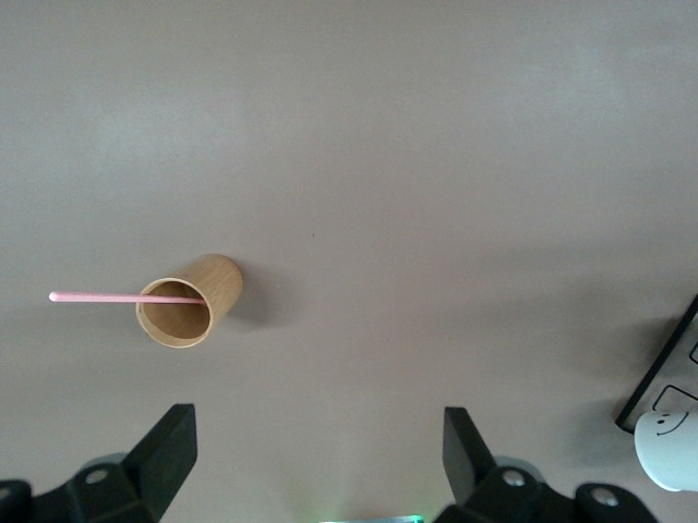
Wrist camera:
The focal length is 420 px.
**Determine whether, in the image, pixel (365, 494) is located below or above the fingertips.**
below

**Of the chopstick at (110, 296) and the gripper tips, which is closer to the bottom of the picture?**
the gripper tips

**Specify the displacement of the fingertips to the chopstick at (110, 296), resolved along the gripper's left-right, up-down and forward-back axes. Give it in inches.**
left by 8.5 / up by 0.0 / forward by 9.3

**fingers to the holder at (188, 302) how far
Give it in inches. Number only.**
15.9

